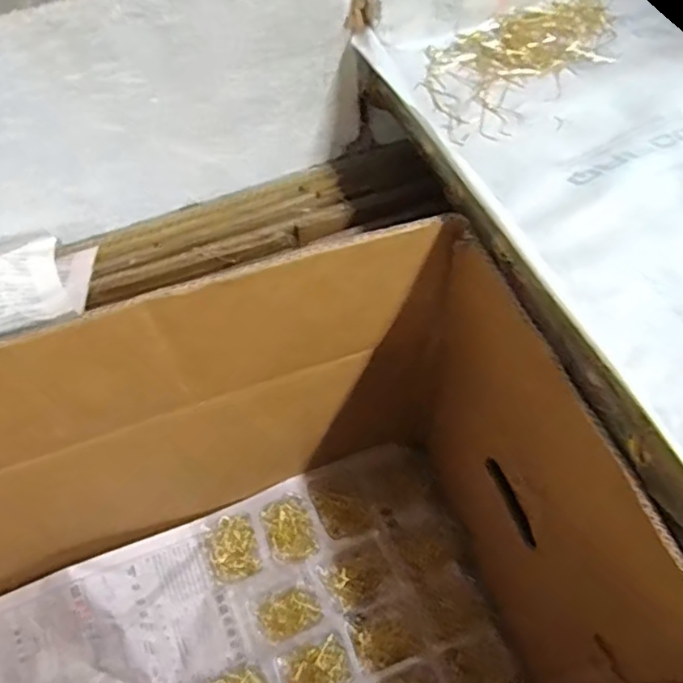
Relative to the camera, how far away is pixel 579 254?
0.38m

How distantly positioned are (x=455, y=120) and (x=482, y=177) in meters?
0.06

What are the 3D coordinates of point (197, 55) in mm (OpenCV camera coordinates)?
(-102, -203, 435)

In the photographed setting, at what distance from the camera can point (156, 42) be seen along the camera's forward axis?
41.9 cm

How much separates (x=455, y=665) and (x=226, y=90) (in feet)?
1.97

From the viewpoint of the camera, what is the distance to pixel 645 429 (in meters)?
0.32

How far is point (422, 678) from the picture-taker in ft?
2.05

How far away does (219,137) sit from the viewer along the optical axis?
1.623 ft

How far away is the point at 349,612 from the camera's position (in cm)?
66.4

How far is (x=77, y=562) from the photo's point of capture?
679 millimetres

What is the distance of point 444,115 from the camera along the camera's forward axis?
45.1cm

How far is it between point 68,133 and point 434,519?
0.56 metres

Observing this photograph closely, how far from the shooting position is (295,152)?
0.54 meters

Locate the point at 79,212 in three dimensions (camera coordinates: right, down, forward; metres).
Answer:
(-0.215, -0.106, 0.503)

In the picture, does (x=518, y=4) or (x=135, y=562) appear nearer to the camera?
(x=518, y=4)

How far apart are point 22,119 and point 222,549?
49.2cm

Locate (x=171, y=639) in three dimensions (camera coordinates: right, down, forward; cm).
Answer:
(-18.7, 33.0, 66.2)

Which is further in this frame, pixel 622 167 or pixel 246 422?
pixel 246 422

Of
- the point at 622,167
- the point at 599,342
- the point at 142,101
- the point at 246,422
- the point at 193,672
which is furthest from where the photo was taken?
the point at 193,672

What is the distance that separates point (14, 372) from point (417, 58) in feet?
1.24

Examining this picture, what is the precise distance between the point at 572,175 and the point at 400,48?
0.18 m

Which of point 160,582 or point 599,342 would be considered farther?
point 160,582

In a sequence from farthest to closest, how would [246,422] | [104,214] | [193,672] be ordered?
[193,672] → [246,422] → [104,214]
